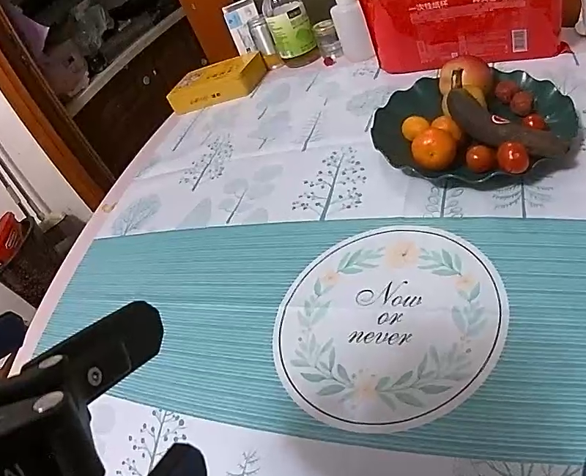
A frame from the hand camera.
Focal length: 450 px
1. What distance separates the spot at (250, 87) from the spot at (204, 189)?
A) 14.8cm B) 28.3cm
B)
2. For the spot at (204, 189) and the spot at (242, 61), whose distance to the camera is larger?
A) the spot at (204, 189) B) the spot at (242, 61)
B)
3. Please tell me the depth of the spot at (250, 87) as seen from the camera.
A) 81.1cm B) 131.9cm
A)
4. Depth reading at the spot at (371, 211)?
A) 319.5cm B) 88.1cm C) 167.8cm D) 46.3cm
D)
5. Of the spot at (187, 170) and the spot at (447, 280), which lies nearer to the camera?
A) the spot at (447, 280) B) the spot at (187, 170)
A)
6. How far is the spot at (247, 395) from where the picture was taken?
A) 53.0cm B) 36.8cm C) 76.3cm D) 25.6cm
B)
